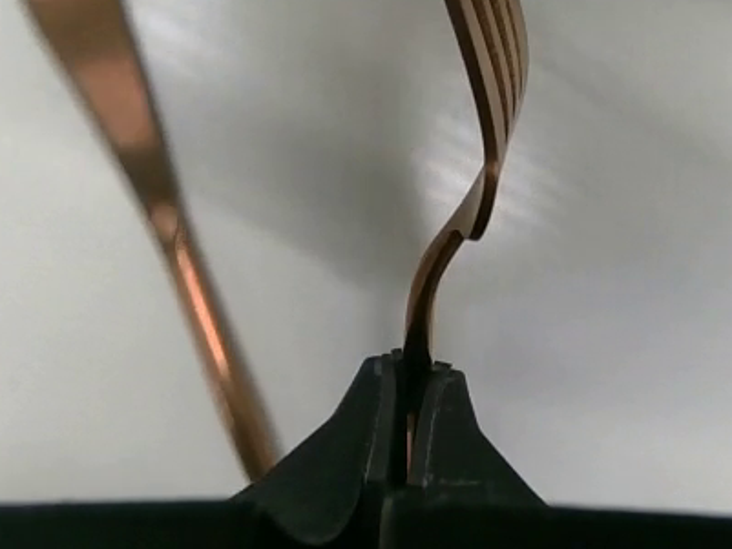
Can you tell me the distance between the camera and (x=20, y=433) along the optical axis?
0.616 feet

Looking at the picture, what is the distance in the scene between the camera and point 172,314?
16.5 cm

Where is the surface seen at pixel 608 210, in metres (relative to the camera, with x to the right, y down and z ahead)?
(0.053, -0.014, 0.153)

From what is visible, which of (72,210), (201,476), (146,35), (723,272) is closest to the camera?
(146,35)

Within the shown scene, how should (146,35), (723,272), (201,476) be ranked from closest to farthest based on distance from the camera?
1. (146,35)
2. (723,272)
3. (201,476)

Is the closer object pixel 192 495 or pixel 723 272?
pixel 723 272

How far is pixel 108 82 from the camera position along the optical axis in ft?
0.422

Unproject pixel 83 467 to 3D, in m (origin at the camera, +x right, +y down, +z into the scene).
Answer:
(-0.076, 0.052, 0.199)

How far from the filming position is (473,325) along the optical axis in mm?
173

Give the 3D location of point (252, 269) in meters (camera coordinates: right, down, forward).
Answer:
(-0.024, -0.001, 0.158)

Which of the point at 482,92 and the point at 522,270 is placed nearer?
the point at 482,92

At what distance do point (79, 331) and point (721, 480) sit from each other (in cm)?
20.2

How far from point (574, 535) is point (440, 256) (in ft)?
0.389

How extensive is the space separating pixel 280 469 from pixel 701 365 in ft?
0.467

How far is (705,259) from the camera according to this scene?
0.537ft

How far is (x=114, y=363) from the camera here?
0.174m

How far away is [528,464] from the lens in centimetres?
21.3

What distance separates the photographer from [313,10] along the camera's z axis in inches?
4.83

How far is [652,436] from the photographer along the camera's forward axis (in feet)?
0.684

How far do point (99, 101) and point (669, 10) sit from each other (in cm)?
10.2

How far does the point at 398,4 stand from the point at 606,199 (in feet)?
0.203

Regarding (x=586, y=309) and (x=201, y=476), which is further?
(x=201, y=476)
